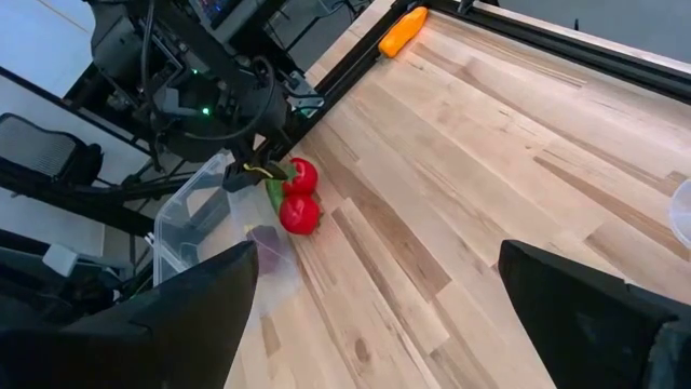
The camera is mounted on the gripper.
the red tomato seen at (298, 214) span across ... 6.7 cm
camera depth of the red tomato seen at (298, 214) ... 57.8 cm
